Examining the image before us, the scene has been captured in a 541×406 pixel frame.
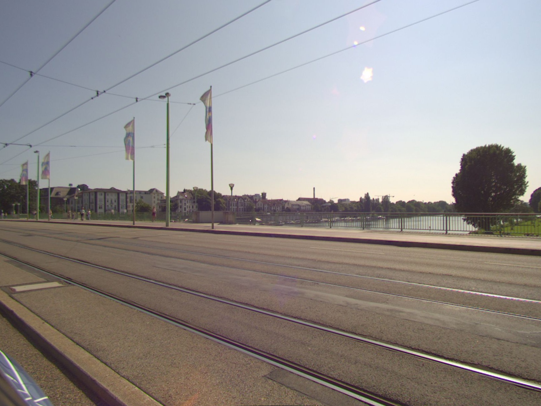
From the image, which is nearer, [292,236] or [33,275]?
[33,275]

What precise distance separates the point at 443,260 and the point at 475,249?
3814 millimetres

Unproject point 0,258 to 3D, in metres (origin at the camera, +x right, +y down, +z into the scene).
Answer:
(-8.09, 1.62, 10.40)

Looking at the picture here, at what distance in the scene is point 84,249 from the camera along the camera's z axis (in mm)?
12387

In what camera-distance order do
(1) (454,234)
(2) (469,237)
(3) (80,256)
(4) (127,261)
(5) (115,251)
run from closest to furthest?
(4) (127,261) < (3) (80,256) < (5) (115,251) < (2) (469,237) < (1) (454,234)

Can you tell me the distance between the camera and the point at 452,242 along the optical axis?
13.3 meters

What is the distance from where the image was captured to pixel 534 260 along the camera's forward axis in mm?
9612

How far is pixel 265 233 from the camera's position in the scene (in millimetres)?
19533

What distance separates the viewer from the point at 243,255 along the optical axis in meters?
10.2

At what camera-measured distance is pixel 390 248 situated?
43.6 feet

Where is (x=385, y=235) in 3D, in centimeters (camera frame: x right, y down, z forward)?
(593, 161, 1713)

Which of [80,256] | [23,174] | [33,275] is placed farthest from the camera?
[23,174]

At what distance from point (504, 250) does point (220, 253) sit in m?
9.84

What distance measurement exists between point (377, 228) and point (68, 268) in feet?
54.5

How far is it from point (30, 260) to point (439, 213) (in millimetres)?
17889

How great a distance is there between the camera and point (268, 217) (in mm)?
26672

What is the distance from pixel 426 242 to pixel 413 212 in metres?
5.67

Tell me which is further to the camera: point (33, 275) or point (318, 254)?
point (318, 254)

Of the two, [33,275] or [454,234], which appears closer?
[33,275]

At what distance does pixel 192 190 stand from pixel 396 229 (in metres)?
20.3

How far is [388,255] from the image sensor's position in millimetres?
10966

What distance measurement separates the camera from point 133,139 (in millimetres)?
32232

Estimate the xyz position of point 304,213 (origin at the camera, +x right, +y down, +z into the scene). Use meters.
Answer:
(2.43, 0.71, 24.14)
